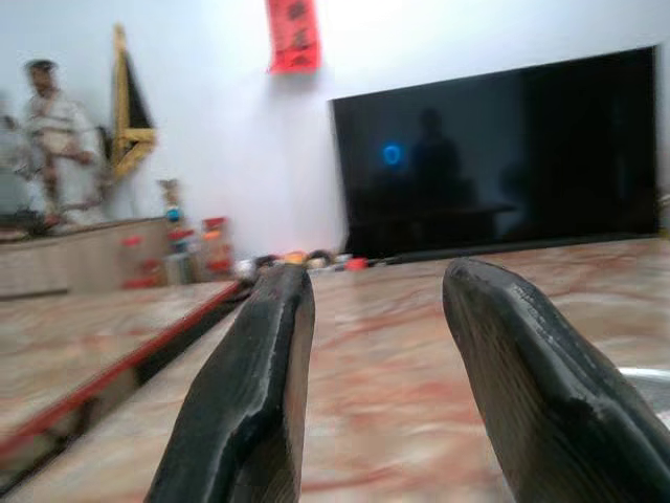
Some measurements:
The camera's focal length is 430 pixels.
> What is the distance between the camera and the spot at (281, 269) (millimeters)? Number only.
94
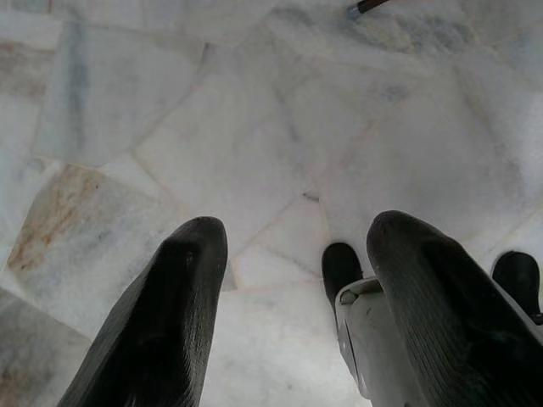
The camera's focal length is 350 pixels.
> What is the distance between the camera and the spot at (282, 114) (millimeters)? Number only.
696
